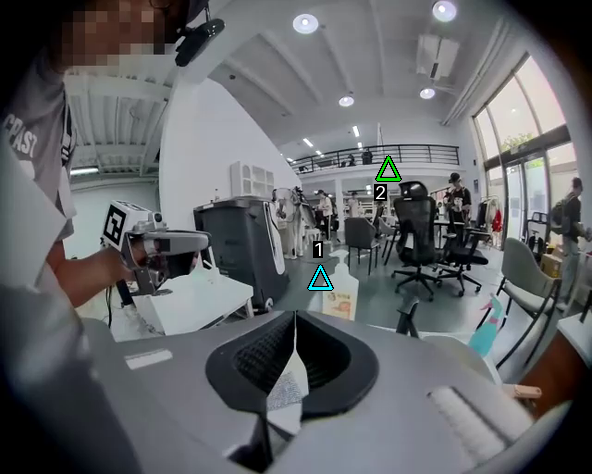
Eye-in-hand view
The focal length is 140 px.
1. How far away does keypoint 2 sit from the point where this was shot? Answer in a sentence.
In this image, the depth of keypoint 2 is roughly 4.38 meters.
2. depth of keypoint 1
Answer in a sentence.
In camera coordinates, keypoint 1 has a depth of 1.94 meters.
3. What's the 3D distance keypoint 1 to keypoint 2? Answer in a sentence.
The real-world distance between keypoint 1 and keypoint 2 is approximately 5.14 meters.
